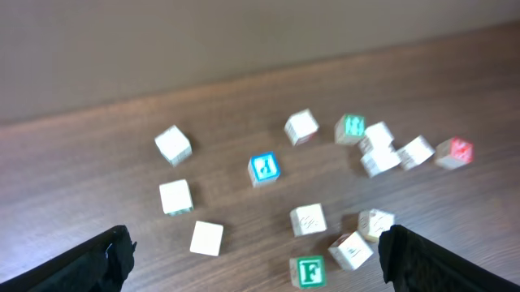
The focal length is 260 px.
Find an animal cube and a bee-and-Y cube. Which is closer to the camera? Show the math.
Animal cube: pixel (302, 126), depth ≈ 35.0 cm
Bee-and-Y cube: pixel (307, 218), depth ≈ 30.2 cm
Comparison: 30.2 < 35.0
Closer: bee-and-Y cube
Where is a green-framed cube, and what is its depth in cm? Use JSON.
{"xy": [307, 266], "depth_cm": 28.2}
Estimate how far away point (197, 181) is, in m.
0.333
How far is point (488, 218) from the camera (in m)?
0.369
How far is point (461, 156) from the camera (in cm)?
36.8
